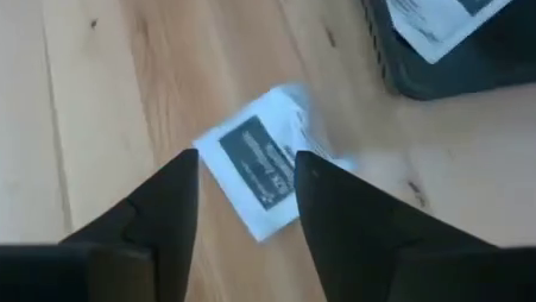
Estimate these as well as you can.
In the tool frame, the black tray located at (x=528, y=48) is offset from the fingertips by 4.7 in right, 0.8 in up and 2.3 in forward.
